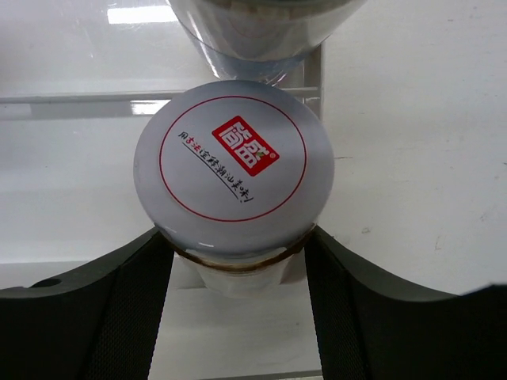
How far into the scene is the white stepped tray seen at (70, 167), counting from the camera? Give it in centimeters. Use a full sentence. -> Relative to the camera, the white stepped tray seen at (70, 167) sits at a depth of 18.6 centimeters.
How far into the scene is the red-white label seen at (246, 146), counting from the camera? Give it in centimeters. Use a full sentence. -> Relative to the camera, the red-white label seen at (246, 146) sits at a depth of 10.3 centimeters.
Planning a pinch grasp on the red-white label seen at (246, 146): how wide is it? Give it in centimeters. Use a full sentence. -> A gripper closing on the red-white label seen at (246, 146) needs an opening of about 1.2 centimeters.
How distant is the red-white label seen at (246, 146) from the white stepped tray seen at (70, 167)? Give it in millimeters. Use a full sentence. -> The distance separating the white stepped tray seen at (70, 167) and the red-white label seen at (246, 146) is roughly 136 millimeters.
